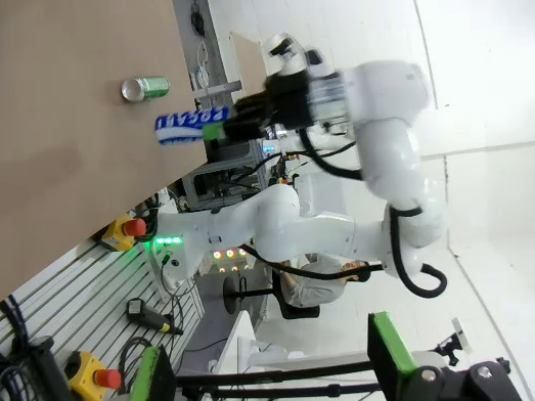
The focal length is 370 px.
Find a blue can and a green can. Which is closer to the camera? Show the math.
Blue can: pixel (181, 128), depth ~ 58.3 cm
Green can: pixel (149, 87), depth ~ 70.9 cm
Comparison: 58.3 < 70.9
Answer: blue can
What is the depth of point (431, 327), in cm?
295.9
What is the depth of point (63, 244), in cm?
49.8
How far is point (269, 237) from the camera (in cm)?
88.7
